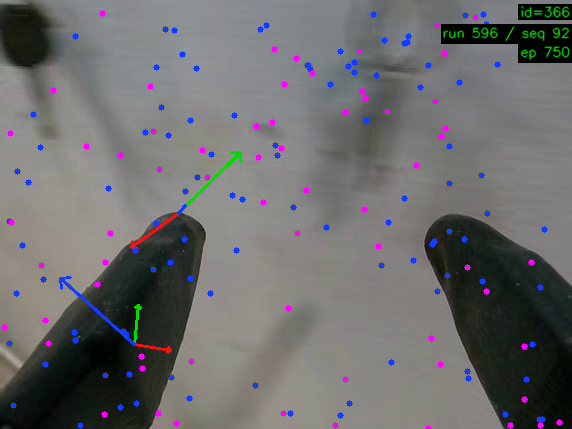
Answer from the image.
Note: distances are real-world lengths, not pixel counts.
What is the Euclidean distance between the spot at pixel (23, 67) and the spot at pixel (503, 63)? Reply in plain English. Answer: It comes to 25.6 centimeters.
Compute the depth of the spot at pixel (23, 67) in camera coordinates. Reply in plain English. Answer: It's 21.9 centimeters away.
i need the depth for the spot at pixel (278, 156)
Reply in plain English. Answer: Estimated at 17.0 centimeters.
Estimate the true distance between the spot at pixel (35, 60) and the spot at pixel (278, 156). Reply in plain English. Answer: approx 17.3 centimeters
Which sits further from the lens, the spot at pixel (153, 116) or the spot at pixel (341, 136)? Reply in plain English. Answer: It would be the spot at pixel (153, 116).
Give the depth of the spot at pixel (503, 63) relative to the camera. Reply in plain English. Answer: Looks like 10.7 centimeters.
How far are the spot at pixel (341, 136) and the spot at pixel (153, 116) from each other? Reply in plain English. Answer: Around 11.3 centimeters.
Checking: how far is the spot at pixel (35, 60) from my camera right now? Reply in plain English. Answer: 22.1 centimeters.
